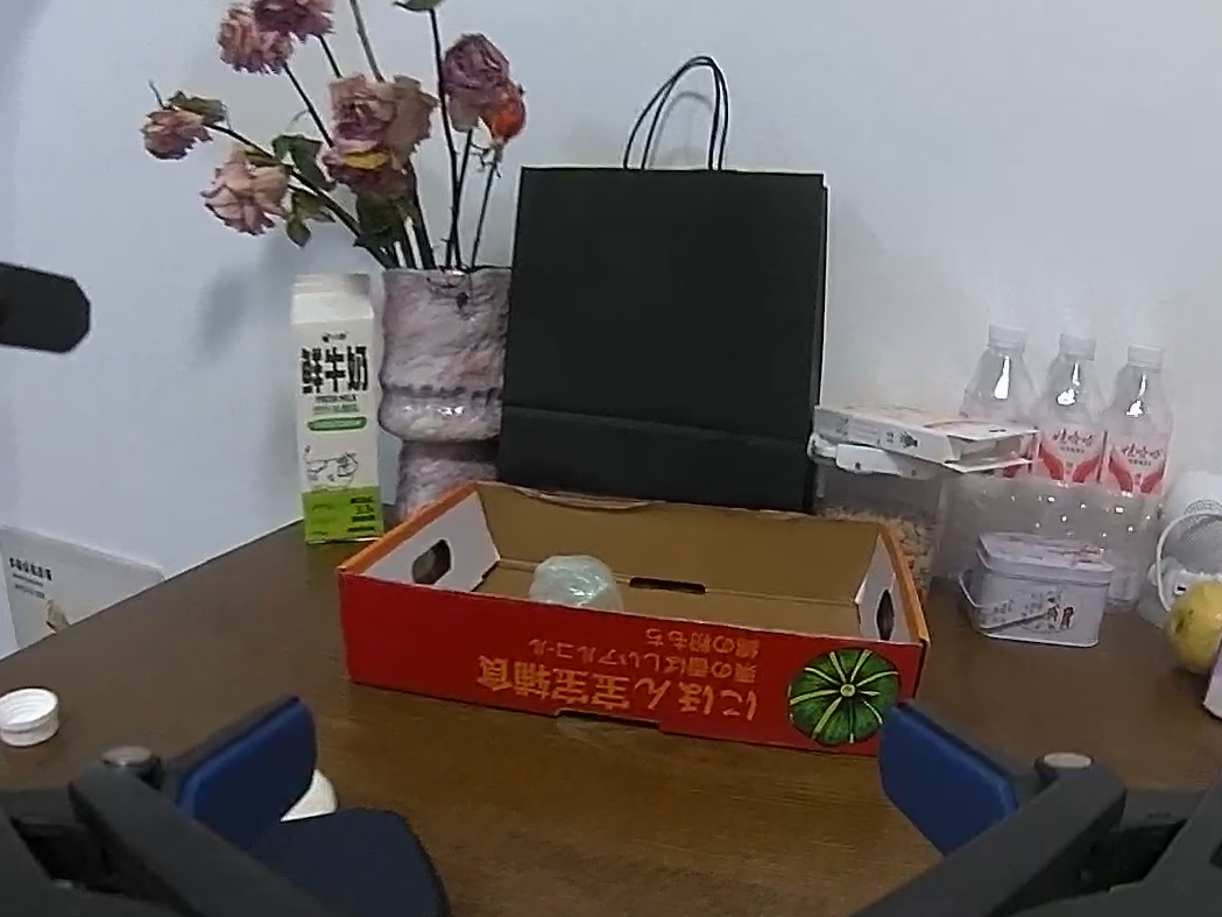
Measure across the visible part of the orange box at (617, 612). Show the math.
Actual span ≈ 32.9 cm
Endpoints: (338, 582), (925, 645)
Span in pixels = √((925 - 338)² + (645 - 582)²) = 590 px
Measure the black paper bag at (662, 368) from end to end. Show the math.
Actual span ≈ 26.2 cm
Endpoints: (653, 498), (677, 170)
Span in pixels = √((677 - 653)² + (498 - 170)²) = 329 px
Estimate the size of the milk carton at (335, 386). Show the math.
Actual span ≈ 24.0 cm
Endpoints: (333, 275), (340, 540)
Span in pixels = √((340 - 333)² + (540 - 275)²) = 265 px
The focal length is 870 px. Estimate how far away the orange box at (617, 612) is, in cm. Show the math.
Depth = focal length · actual span / span in pixels = 870 · 32.9 / 590 = 48.5 cm
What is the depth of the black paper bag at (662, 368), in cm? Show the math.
Depth = focal length · actual span / span in pixels = 870 · 26.2 / 329 = 69.3 cm
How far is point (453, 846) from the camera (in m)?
0.368
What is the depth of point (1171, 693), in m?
0.507
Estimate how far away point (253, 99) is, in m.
0.869
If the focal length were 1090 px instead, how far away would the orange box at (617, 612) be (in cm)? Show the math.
Depth = focal length · actual span / span in pixels = 1090 · 32.9 / 590 = 60.8 cm
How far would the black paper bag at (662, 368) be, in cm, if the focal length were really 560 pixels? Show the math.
Depth = focal length · actual span / span in pixels = 560 · 26.2 / 329 = 44.6 cm
